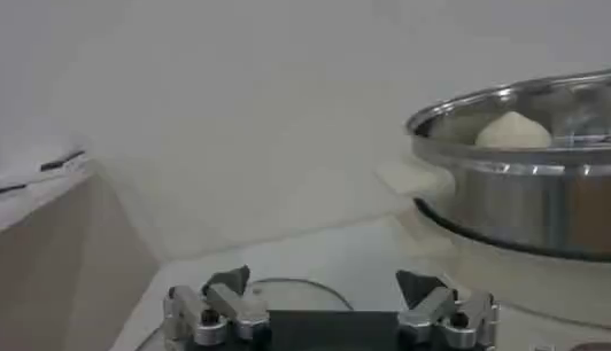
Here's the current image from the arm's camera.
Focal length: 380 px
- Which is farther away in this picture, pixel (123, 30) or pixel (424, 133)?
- pixel (123, 30)
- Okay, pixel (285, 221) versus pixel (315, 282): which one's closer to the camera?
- pixel (315, 282)
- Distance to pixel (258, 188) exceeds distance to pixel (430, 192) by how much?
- about 39.4 centimetres
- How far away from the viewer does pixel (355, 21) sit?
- about 60.3 centimetres
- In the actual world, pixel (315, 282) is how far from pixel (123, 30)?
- about 49.1 centimetres
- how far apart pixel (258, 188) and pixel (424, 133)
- about 35.2 centimetres
